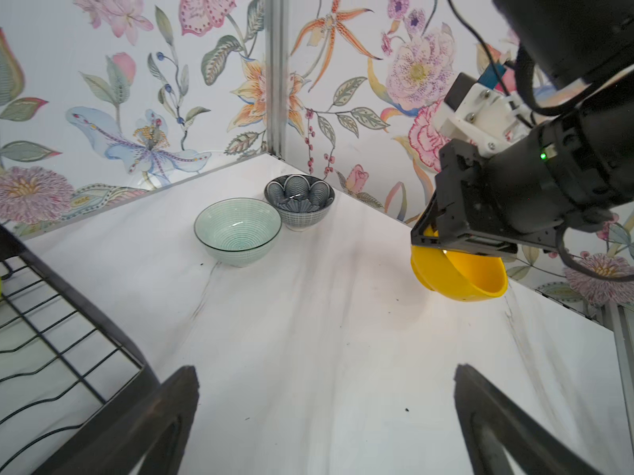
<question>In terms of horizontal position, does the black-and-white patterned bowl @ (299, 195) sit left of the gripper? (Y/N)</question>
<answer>Y</answer>
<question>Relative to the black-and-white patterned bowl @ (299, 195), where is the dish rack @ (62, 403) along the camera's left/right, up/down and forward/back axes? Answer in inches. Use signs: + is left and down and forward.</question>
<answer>6.7, 7.7, -10.5</answer>
